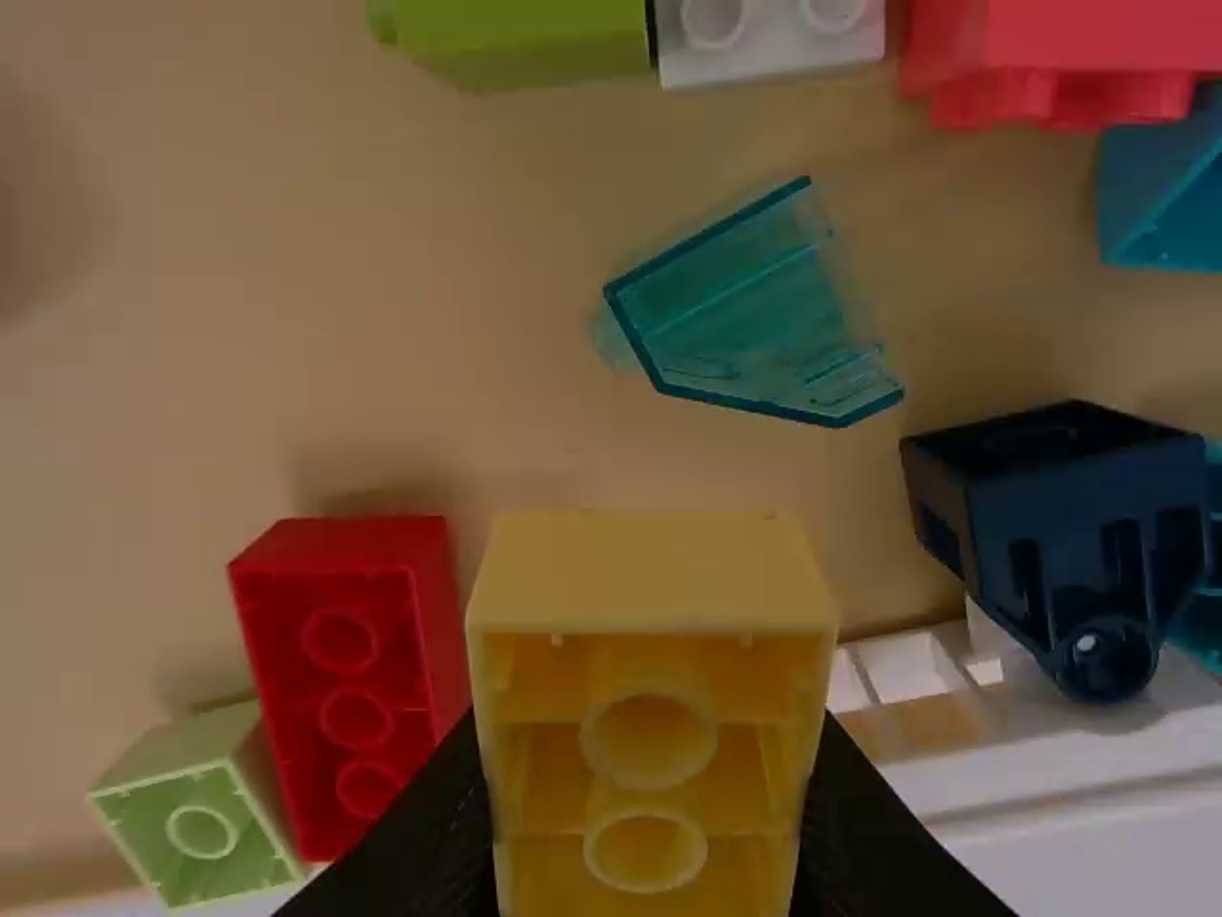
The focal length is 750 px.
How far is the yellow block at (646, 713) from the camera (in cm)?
6.8
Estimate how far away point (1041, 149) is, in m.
0.117
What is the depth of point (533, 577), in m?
0.071
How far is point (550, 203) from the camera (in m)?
0.123
